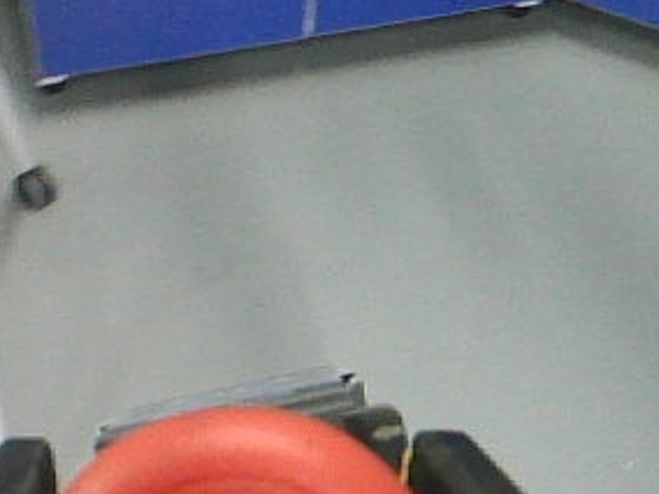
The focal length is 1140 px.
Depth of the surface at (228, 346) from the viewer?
148.9 centimeters
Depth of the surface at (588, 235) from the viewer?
168.6 centimeters
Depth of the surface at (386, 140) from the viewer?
181.2 centimeters
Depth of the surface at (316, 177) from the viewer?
174.3 centimeters
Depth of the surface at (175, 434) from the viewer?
10.6 centimeters
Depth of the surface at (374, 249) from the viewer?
163.9 centimeters
